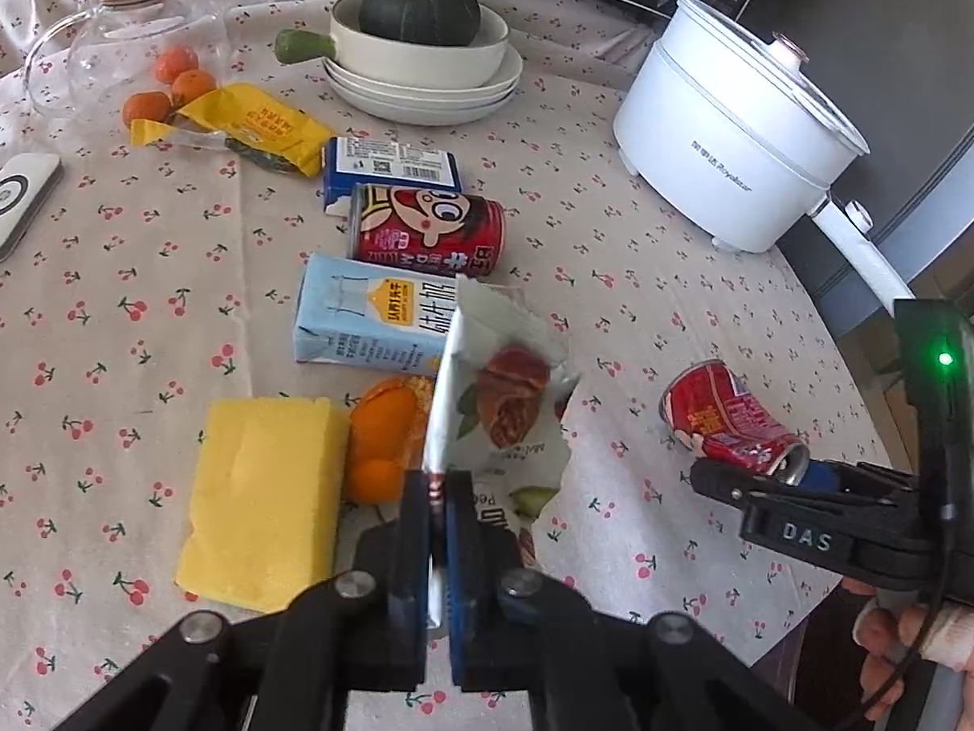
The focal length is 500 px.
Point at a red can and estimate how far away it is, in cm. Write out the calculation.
Position in the image: (433, 232)
Edge pixels: (350, 220), (502, 240)
Size in pixels = √((502 - 350)² + (240 - 220)²) = 153 px
Actual size ≈ 8.5 cm
Distance = focal length × actual size / size in pixels = 500 × 8.5 / 153 = 27.8 cm
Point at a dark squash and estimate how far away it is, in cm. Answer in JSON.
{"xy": [419, 7], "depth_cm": 30.6}
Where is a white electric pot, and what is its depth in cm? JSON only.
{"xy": [723, 123], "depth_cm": 31.7}
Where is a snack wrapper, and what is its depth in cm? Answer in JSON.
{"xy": [241, 120], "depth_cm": 31.0}
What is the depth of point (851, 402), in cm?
36.1
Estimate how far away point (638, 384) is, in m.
0.289
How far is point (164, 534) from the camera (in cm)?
19.0
